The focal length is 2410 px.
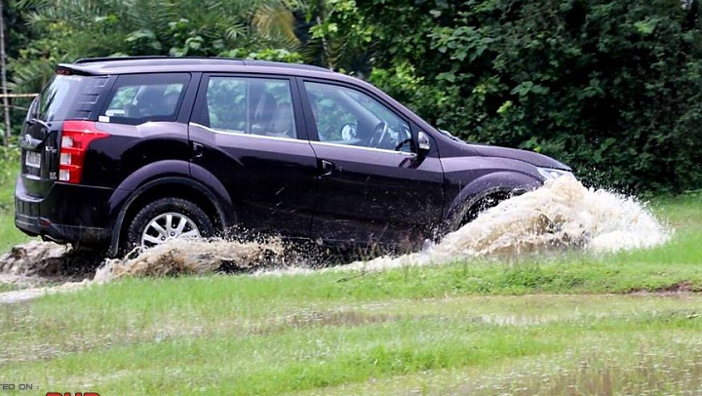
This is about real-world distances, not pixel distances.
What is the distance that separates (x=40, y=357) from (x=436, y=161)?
7.68m

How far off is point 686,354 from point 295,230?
25.1 ft

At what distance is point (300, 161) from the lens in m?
20.6

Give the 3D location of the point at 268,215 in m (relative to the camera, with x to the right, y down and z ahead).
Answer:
(-0.70, 0.15, 20.53)

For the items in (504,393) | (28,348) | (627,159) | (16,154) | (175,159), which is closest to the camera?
(504,393)

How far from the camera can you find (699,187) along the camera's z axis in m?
29.6

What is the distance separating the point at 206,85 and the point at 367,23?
12740 mm

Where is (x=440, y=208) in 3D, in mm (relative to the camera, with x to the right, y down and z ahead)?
(787, 90, 21231)

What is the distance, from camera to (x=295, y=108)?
2108cm

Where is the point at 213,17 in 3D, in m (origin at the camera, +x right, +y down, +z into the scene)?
(-2.10, -2.75, 36.57)

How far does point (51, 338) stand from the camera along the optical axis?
15.2m

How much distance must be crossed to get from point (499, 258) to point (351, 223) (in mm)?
1446

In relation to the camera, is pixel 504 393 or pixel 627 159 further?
pixel 627 159

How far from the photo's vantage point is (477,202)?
2139 centimetres

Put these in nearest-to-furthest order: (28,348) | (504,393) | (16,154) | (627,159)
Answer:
(504,393)
(28,348)
(627,159)
(16,154)

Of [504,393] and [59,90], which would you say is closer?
[504,393]

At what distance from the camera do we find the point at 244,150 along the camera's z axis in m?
20.4

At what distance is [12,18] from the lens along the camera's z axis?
58.4 m

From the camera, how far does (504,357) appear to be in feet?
44.6

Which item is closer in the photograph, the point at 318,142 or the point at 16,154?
the point at 318,142

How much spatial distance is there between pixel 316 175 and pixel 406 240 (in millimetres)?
1094

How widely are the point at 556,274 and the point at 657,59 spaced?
11.8 metres

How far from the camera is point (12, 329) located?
15846mm
